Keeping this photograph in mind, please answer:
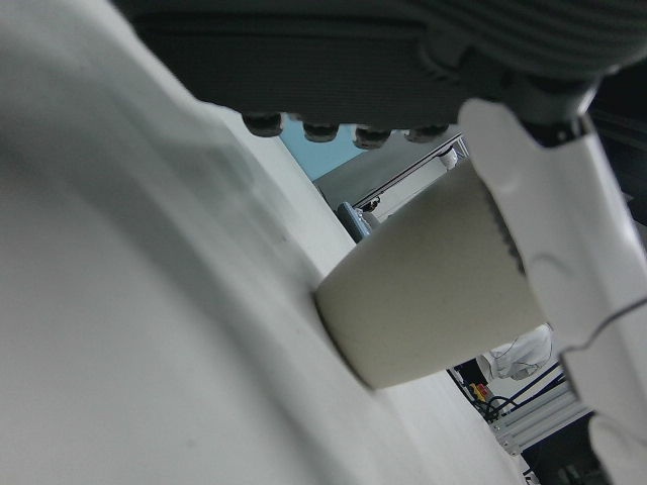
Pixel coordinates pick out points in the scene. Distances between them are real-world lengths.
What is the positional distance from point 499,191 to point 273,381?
2.93 inches

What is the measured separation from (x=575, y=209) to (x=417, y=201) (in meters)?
0.12

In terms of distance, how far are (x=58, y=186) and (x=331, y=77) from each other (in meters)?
0.06

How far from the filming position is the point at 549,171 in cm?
7.5

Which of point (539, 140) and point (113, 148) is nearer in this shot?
point (539, 140)

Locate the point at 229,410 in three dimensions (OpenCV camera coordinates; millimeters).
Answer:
(-19, 34, 94)

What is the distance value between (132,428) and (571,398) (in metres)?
0.85

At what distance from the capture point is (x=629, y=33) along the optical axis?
0.200 feet

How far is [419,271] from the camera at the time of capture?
0.18 metres

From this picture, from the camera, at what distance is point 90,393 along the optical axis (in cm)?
6.5

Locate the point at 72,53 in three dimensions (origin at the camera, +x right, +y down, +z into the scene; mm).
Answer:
(-71, -52, 130)

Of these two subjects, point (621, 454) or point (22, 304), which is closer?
point (22, 304)

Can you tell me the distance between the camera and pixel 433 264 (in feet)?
0.57

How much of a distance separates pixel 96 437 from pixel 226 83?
0.206ft

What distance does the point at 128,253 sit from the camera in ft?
0.31

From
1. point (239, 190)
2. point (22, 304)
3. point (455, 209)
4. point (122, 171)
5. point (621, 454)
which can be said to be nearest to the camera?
point (22, 304)

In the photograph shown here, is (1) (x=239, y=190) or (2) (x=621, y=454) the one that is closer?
(2) (x=621, y=454)

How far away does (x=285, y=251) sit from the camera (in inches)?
8.69

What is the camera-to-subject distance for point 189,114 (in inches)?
8.30

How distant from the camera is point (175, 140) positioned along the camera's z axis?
168mm

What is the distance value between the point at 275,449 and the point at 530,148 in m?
0.08

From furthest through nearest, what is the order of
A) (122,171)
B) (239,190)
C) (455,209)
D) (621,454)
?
(239,190), (455,209), (122,171), (621,454)

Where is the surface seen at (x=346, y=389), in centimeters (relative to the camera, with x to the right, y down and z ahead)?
(0.8, 5.6, 17.5)
